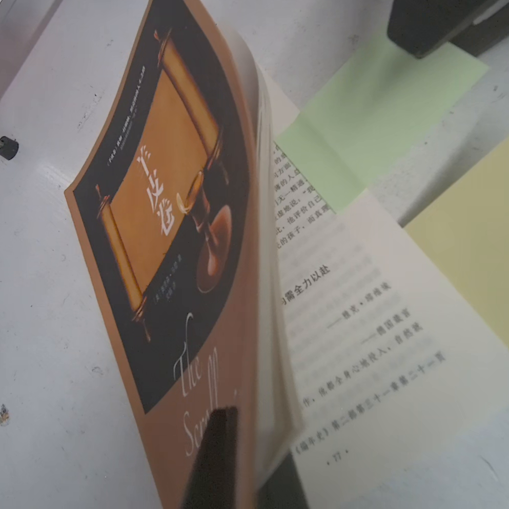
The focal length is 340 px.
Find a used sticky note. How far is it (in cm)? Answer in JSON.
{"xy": [388, 95], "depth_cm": 15.9}
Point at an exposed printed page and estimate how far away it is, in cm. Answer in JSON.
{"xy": [405, 371], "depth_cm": 12.7}
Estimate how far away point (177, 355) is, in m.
0.163
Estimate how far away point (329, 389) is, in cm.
13.5
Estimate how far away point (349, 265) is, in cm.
14.5
